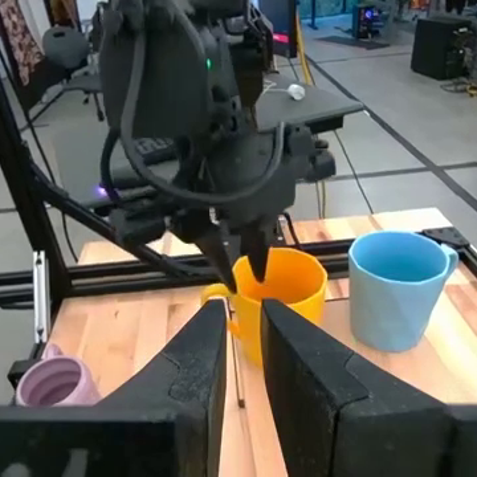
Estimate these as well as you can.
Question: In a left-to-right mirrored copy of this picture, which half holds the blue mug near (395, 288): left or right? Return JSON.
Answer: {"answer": "left"}

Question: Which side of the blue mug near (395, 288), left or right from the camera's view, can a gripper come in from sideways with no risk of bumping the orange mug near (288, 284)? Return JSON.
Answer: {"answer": "right"}

